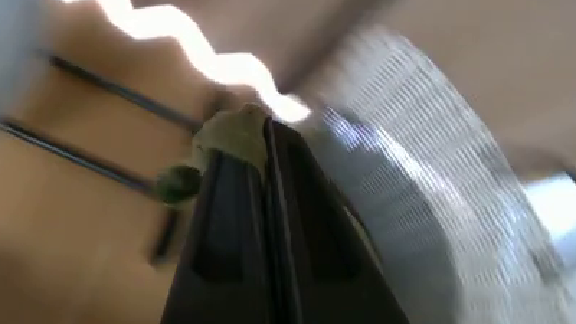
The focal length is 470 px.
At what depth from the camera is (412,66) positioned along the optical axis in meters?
0.632

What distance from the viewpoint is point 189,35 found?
0.877 metres

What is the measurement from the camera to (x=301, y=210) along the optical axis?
0.092m

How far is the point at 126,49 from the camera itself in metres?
0.811

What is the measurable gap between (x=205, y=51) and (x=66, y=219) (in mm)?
411

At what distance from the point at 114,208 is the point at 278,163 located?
69.8 cm

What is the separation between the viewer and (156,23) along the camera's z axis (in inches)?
33.42

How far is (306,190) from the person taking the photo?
0.095 m

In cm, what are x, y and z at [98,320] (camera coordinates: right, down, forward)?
(-29.1, 24.4, 68.7)

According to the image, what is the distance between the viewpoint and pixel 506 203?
591mm

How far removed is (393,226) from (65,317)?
50.7 cm

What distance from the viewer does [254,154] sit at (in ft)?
0.344

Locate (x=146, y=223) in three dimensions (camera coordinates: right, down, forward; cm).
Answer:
(-23.7, 10.3, 75.5)

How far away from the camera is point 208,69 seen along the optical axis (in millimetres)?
886

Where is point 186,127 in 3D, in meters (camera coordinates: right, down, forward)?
(-0.186, -0.063, 0.833)

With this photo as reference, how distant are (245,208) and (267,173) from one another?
14 mm

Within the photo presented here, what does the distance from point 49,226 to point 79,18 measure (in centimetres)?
37.3

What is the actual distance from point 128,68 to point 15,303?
42.9 cm
